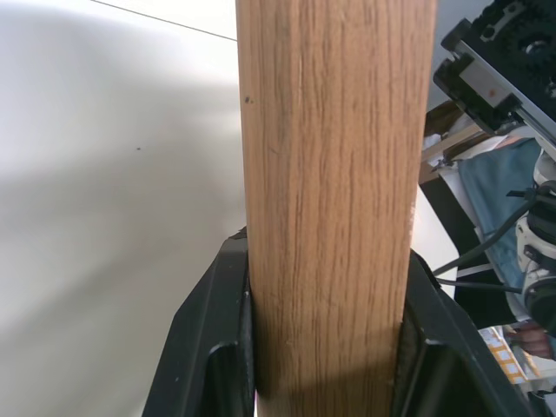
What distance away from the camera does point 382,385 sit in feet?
0.218

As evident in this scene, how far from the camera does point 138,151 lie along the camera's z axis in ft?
0.777

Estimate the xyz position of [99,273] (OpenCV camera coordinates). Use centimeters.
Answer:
(-9.5, 3.4, 18.1)

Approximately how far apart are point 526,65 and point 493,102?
15 mm

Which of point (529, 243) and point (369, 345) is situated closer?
point (369, 345)

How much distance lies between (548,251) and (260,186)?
311 mm

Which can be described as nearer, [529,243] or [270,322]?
[270,322]

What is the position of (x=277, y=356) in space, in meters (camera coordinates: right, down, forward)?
(0.000, 0.028, 0.066)

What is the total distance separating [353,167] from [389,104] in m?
0.012

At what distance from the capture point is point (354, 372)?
0.065 m

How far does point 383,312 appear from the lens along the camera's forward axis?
6.2cm

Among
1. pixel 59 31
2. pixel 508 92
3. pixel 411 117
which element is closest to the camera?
pixel 411 117

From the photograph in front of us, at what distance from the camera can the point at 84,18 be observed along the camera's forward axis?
0.836ft

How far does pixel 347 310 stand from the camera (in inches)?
2.45

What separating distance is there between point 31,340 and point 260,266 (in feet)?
0.463

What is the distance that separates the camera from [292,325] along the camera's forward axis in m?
0.063

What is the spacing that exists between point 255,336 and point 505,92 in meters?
0.124

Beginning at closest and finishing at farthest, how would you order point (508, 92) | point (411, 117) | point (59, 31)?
1. point (411, 117)
2. point (508, 92)
3. point (59, 31)

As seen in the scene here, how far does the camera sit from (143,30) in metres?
0.299

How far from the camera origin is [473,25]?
0.406 ft

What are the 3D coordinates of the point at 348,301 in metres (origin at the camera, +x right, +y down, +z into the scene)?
(0.013, 0.016, 0.062)

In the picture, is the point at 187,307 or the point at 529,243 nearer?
the point at 187,307

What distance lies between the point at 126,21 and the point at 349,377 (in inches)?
12.93
